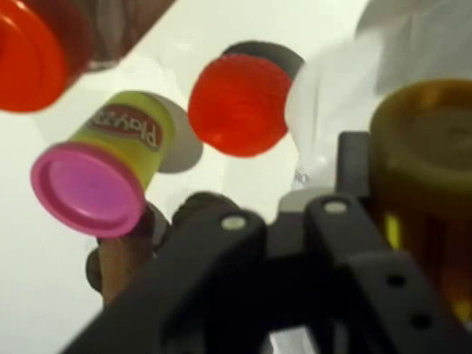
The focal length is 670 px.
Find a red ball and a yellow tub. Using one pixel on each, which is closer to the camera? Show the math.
Red ball: pixel (238, 106), depth ≈ 26.6 cm
Yellow tub: pixel (465, 135), depth ≈ 15.2 cm
Comparison: 15.2 < 26.6
Answer: yellow tub
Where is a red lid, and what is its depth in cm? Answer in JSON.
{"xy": [1, 34], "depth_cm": 17.6}
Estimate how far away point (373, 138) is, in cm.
14.9
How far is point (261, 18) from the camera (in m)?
0.29
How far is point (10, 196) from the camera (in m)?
0.40
